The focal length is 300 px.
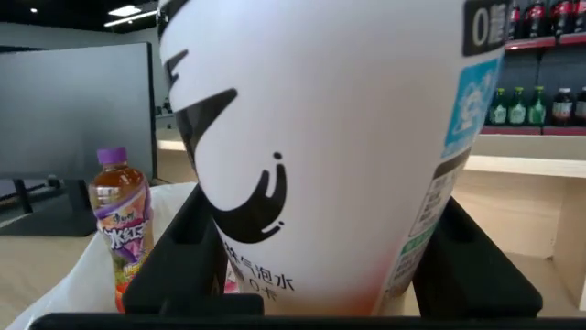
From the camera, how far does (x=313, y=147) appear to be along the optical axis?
53 millimetres

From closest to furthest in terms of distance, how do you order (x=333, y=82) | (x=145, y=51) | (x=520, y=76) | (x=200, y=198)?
(x=333, y=82)
(x=200, y=198)
(x=145, y=51)
(x=520, y=76)

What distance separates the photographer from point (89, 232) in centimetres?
65.8

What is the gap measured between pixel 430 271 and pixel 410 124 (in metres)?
0.05

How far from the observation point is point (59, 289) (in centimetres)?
36.4

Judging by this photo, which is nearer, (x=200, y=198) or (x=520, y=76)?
(x=200, y=198)

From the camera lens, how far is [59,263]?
563 millimetres

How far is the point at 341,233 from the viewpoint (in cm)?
6.2

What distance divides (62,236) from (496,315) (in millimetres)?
836

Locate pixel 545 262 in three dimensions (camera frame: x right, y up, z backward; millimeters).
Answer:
(363, -140, -423)

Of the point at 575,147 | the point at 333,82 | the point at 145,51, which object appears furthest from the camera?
the point at 145,51

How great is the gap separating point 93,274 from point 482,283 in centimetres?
45.9

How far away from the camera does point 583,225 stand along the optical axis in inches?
13.08

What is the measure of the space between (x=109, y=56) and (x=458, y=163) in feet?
2.52

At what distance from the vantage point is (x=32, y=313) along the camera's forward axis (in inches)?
13.27

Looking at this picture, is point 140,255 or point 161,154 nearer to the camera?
point 140,255

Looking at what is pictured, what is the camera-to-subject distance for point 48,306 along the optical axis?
1.136 feet

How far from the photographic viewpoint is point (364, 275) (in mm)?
68

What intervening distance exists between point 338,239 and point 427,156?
2.4 cm

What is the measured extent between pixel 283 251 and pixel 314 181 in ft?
0.07

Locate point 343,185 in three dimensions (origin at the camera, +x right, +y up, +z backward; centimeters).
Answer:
(1.0, -0.4, -5.6)

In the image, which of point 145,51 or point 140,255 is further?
point 145,51

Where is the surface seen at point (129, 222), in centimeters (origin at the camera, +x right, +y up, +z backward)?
(-19.8, -7.0, -36.4)
